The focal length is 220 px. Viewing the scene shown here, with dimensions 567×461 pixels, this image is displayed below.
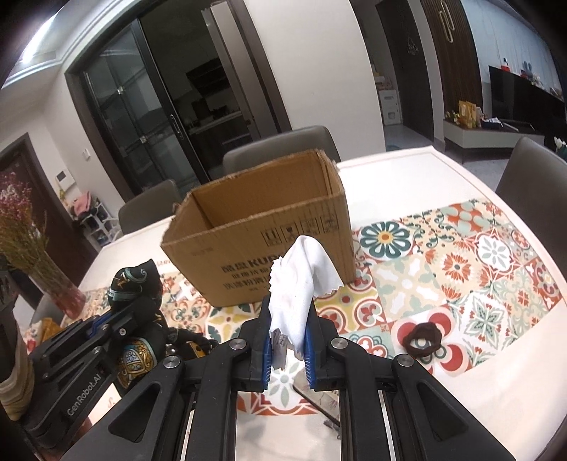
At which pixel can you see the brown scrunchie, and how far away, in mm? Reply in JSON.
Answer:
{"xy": [422, 339], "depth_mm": 209}

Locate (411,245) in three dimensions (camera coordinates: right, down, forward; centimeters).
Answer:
(20.3, 0.1, 31.5)

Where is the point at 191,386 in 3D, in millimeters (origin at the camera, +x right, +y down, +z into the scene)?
(-35, 52, 62)

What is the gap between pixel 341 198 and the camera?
20.7 centimetres

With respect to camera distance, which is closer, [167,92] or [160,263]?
[160,263]

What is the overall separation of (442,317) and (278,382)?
0.731ft

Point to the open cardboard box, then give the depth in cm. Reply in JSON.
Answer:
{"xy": [262, 231], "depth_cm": 22.9}

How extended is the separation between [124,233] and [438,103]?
9.848ft

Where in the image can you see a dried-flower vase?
(53,284)

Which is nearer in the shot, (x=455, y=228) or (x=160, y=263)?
(x=455, y=228)

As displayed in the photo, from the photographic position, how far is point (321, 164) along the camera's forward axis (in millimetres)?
325

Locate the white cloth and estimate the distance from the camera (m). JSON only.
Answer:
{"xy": [301, 280], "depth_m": 0.107}

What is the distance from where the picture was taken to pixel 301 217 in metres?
0.22

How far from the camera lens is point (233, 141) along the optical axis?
3104 mm

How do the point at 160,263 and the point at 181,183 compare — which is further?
the point at 181,183

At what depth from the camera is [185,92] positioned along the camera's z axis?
8.580ft

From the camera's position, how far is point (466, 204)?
1.087 ft

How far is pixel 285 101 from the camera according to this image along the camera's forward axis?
1.12 meters

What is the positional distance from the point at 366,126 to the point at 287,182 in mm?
1194

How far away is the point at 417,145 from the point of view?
2.13m

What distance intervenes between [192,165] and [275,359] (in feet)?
5.54
